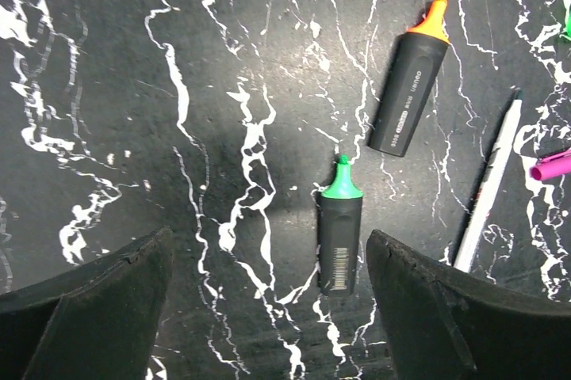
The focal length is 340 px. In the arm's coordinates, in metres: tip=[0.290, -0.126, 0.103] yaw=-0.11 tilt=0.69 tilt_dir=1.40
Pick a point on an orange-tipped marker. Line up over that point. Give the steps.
Orange-tipped marker: pixel (424, 41)
Spot straight below the gripper: (264, 195)
Error right in the image ≈ 0.094 m
Error up in the image ≈ 0.096 m
Image right, in the arm's axes = (cos(yaw), sin(yaw)) = (cos(-0.11), sin(-0.11)) = (0.994, -0.110)
Image up, in the arm's axes = (-sin(yaw), cos(yaw)) = (0.110, 0.994)
Move = error right × image right + error up × image up = 0.094 × (0.994, -0.110) + 0.096 × (0.110, 0.994) = (0.104, 0.085) m
New position = tip + move = (0.290, -0.126) + (0.104, 0.085) = (0.394, -0.041) m
Distance to move = √(0.104² + 0.085²) = 0.134 m
Lined up before the move (within 0.02 m)? 0.134 ≥ 0.02, so no
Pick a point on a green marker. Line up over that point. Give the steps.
Green marker: pixel (342, 195)
Spot straight below the gripper: (264, 195)
Error right in the image ≈ 0.050 m
Error up in the image ≈ 0.003 m
Image right, in the arm's axes = (cos(yaw), sin(yaw)) = (cos(-0.11), sin(-0.11)) = (0.994, -0.110)
Image up, in the arm's axes = (-sin(yaw), cos(yaw)) = (0.110, 0.994)
Move = error right × image right + error up × image up = 0.050 × (0.994, -0.110) + 0.003 × (0.110, 0.994) = (0.050, -0.003) m
New position = tip + move = (0.290, -0.126) + (0.050, -0.003) = (0.340, -0.129) m
Distance to move = √(0.050² + (-0.003)²) = 0.050 m
Lined up before the move (within 0.02 m)? 0.050 ≥ 0.02, so no
